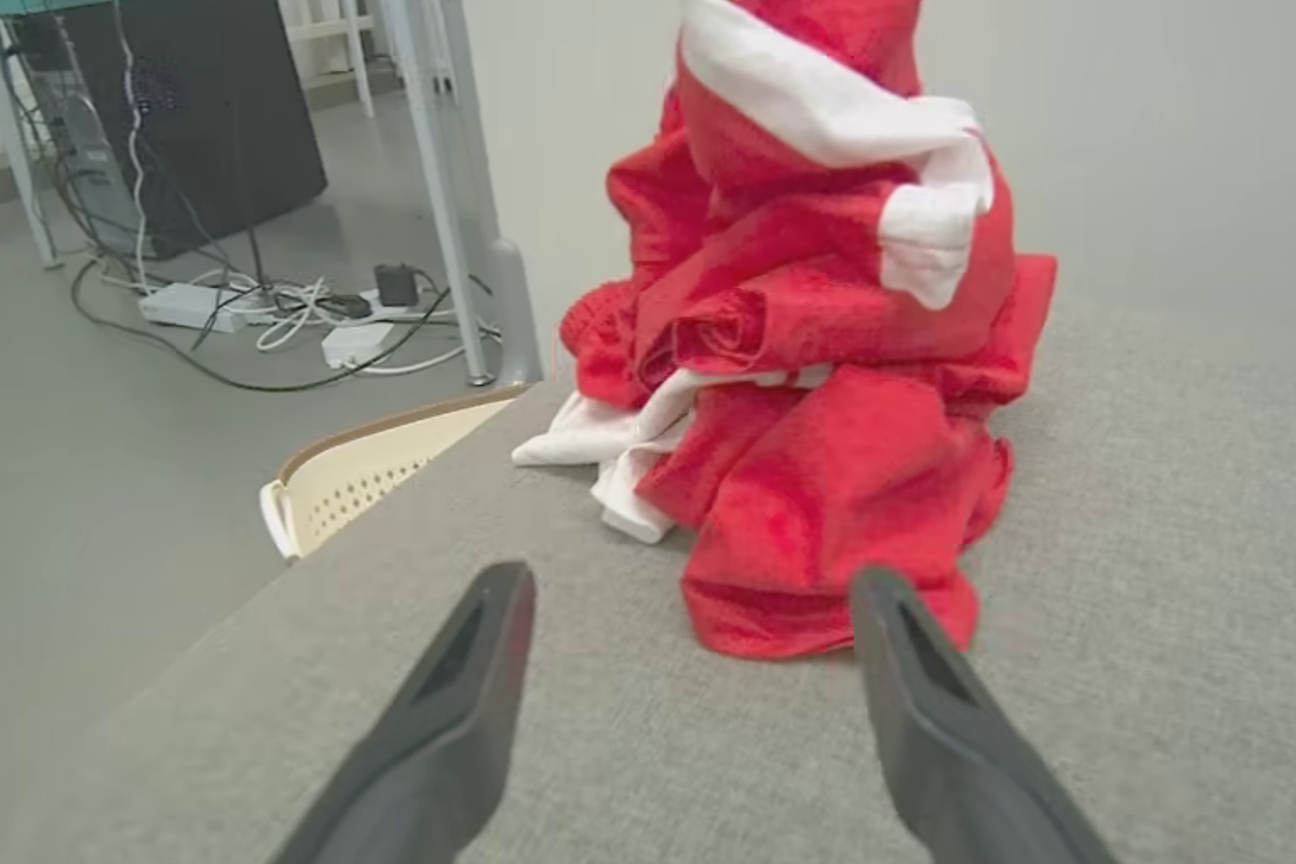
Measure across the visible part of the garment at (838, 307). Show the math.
Actual size ≈ 13.1 cm
Opposite edges: (630, 259), (1036, 354)
Size in pixels = √((1036 − 630)² + (354 − 259)²) = 417 px
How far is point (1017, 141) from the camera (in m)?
0.651
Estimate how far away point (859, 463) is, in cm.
20.9
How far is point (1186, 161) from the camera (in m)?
0.609
